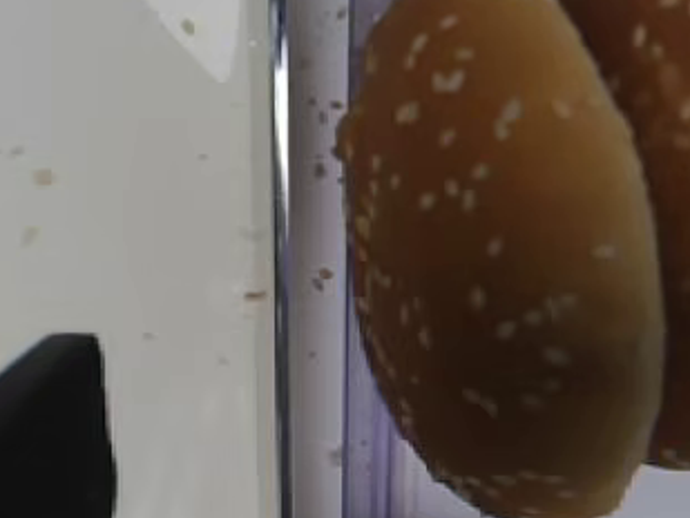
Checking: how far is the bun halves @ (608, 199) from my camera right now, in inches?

5.1 inches

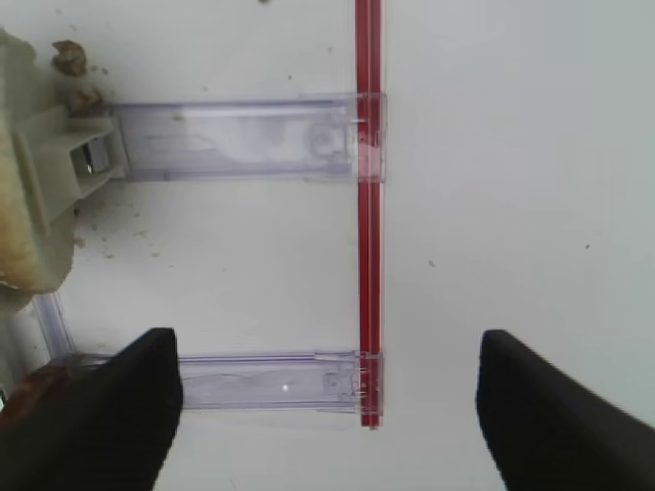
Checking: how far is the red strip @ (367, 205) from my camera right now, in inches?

9.2 inches

